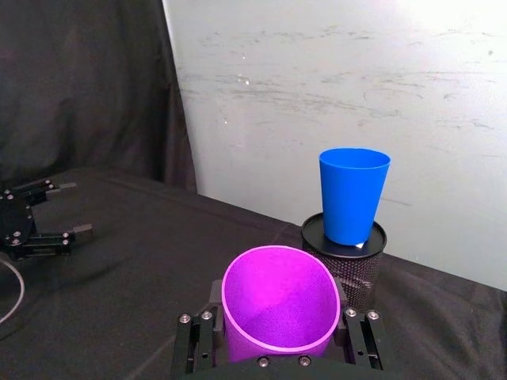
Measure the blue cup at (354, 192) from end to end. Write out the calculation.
True size: about 9.6 cm
Edge pixels: (354, 148), (354, 244)
Size in pixels = 244 - 148 = 96 px
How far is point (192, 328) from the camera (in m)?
0.135
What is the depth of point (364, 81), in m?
0.624
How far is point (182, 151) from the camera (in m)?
0.957
